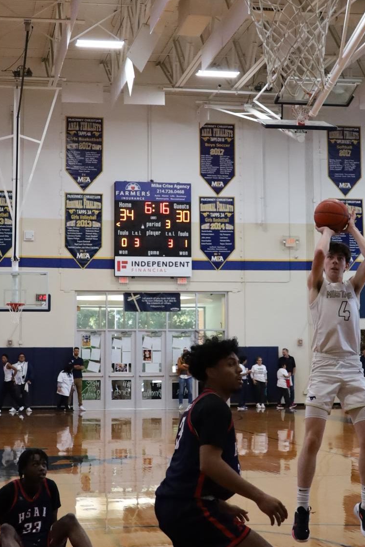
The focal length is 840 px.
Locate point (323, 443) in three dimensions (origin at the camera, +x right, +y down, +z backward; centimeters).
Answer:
(220, 266, -1320)

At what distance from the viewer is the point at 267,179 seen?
2267 cm

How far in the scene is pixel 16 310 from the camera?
62.8 feet

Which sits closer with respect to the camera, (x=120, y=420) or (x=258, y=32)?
(x=258, y=32)

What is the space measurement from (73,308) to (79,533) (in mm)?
16452

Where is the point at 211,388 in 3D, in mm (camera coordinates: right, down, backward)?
(134, 529, -3881)

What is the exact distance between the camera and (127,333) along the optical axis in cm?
2186

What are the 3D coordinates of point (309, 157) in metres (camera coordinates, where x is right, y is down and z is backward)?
(3.49, -3.19, -22.86)

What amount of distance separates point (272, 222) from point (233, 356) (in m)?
18.9

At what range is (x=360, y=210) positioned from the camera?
22.7 meters

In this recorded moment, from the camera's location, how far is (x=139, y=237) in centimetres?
2183

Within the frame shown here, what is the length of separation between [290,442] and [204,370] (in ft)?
33.8

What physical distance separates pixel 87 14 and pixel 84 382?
9.05 m

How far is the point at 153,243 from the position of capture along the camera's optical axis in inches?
863

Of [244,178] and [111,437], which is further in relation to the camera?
[244,178]

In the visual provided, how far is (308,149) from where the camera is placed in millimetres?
22840

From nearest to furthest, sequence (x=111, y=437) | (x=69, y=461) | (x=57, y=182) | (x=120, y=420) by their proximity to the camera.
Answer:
(x=69, y=461) < (x=111, y=437) < (x=120, y=420) < (x=57, y=182)

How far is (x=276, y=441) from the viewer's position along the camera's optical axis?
13.9 m

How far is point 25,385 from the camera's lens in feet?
67.4

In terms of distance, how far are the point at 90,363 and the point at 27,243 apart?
11.2 ft

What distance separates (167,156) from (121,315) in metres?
4.36

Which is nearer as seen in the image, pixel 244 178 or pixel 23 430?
pixel 23 430

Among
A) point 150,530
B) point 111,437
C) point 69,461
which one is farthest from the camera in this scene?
point 111,437
